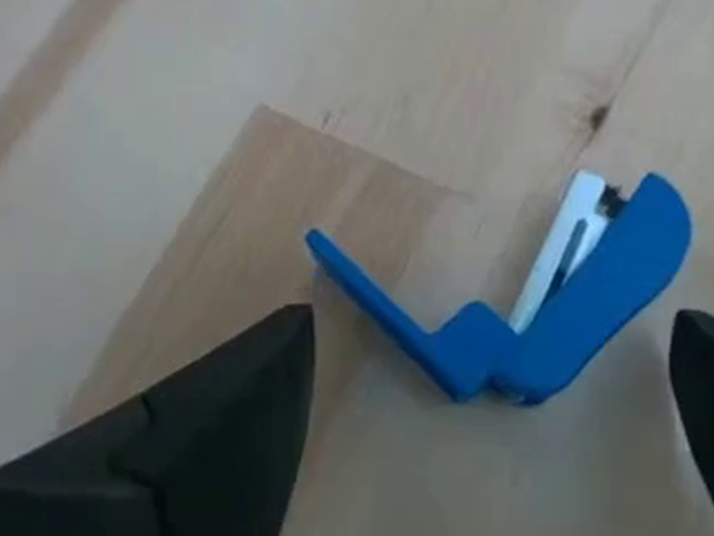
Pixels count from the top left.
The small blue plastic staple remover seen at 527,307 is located 0.7 cm from the end effector's fingertips.
